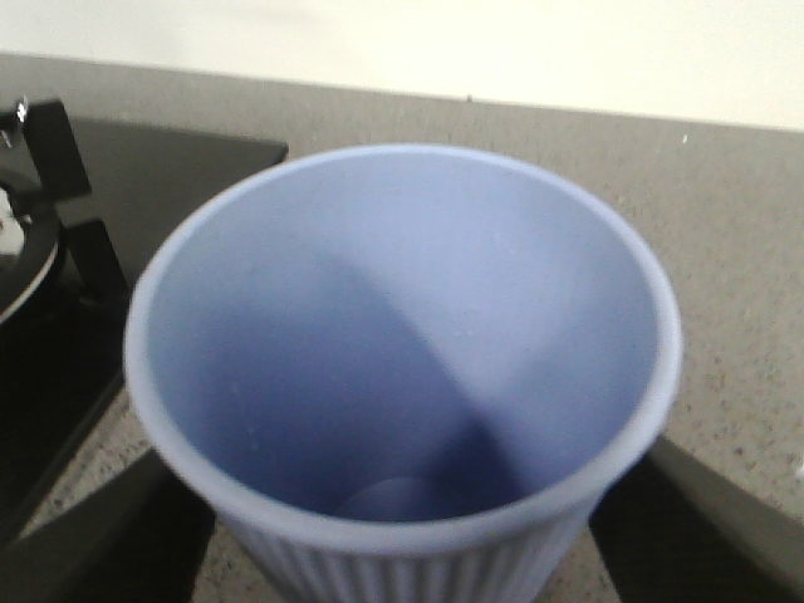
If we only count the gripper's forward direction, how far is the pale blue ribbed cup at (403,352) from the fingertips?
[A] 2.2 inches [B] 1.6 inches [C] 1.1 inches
C
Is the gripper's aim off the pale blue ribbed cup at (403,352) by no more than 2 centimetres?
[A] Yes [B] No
A
